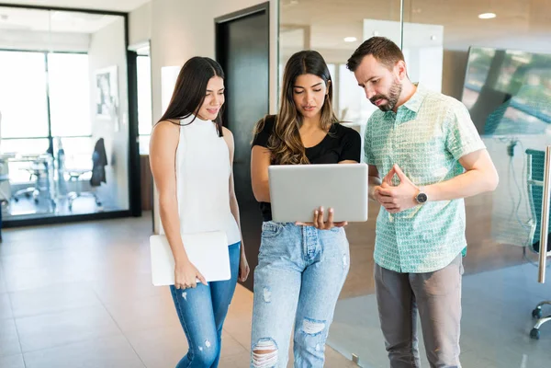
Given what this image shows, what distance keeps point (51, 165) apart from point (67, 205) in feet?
1.91

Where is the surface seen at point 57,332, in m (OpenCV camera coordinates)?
(-1.41, 0.96, 3.57)

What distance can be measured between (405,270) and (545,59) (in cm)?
89

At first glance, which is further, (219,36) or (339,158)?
(219,36)

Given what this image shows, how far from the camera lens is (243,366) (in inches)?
122

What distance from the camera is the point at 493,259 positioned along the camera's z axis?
2240mm

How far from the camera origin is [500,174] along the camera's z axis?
215 centimetres

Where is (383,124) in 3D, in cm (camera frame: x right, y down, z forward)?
(39, -21, 199)

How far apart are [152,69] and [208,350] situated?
492cm

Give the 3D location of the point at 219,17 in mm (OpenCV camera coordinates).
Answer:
(-447, -1334, 4461)

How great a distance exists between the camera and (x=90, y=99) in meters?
7.53

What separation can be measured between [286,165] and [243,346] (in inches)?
76.4

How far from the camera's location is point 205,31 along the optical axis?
480 centimetres

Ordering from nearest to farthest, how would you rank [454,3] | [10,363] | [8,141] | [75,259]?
[454,3], [10,363], [75,259], [8,141]

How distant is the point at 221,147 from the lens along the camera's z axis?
2066mm

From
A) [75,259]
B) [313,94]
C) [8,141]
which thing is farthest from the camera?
[8,141]

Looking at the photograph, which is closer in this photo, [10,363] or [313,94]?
[313,94]

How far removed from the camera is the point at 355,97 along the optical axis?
2992mm

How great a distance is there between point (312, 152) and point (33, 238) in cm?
542

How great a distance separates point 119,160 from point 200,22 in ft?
10.7

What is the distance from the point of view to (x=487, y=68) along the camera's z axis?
213cm

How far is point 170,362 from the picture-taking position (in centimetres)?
316

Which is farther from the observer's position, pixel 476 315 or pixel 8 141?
pixel 8 141
